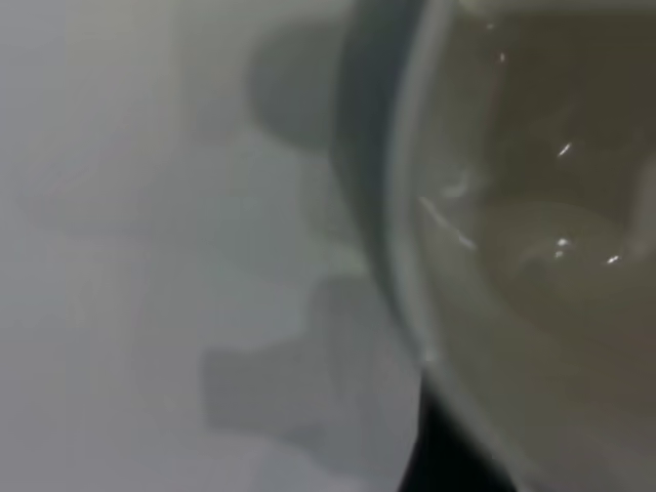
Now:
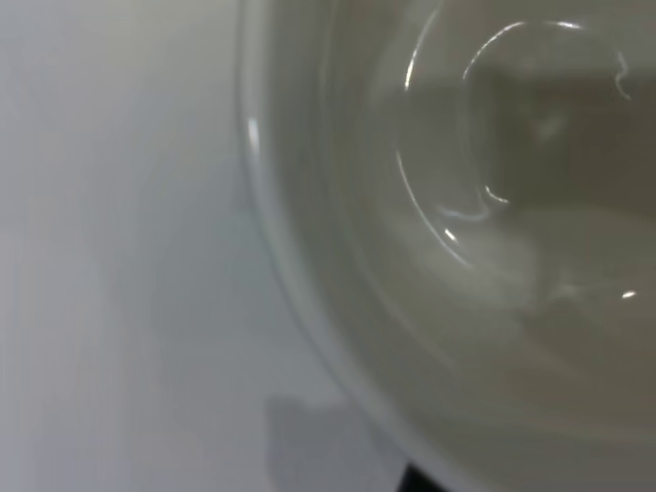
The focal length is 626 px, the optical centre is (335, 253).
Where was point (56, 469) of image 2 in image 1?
out of view
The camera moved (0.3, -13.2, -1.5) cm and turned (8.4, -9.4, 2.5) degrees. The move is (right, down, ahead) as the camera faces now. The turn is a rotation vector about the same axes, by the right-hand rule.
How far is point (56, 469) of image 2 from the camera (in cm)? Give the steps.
Match in image 1: out of view, so can't triangulate
Depth by eye ≈ 19.6 cm
